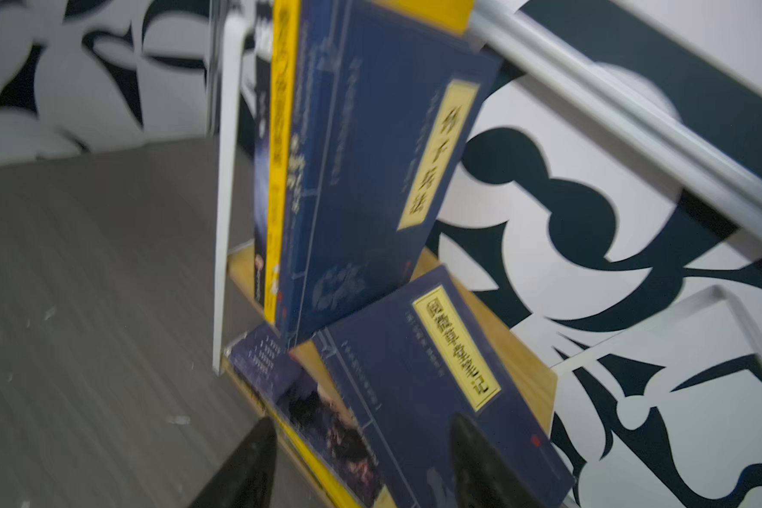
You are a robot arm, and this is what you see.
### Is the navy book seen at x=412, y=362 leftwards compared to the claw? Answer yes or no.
No.

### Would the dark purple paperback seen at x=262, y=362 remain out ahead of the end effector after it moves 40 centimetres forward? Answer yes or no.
No.

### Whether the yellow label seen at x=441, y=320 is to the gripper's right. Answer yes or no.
Yes.

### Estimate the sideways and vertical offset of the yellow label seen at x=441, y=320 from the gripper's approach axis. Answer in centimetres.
It's 6.1 centimetres right and 6.8 centimetres down.

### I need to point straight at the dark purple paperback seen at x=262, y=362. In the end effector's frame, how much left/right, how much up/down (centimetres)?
You'd move 11.8 centimetres left and 14.4 centimetres down.

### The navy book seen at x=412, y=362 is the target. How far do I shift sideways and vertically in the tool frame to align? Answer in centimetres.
It's 3.2 centimetres right and 8.0 centimetres down in the gripper's frame.

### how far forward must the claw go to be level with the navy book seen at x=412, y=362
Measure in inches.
4.3 inches ahead.

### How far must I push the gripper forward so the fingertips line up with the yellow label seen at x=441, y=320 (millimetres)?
Around 142 millimetres forward.

